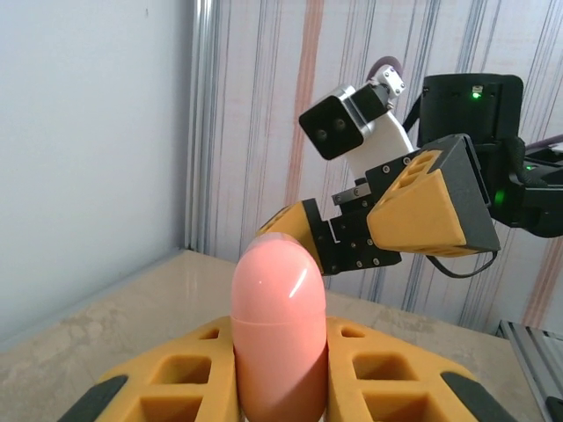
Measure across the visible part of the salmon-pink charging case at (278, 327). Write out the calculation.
Physical size ≈ 2.0 cm
Endpoints: (232, 329), (326, 326)
Apparent size = √((326 − 232)² + (329 − 326)²) = 94 px
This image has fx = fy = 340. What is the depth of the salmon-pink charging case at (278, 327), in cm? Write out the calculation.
Depth = focal length × physical size / apparent size = 340 × 2.0 / 94 = 7.2 cm
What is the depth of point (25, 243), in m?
0.568
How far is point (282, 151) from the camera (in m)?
0.784
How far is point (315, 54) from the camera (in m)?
0.715
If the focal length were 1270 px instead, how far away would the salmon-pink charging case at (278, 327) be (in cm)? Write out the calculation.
Depth = focal length × physical size / apparent size = 1270 × 2.0 / 94 = 27.0 cm
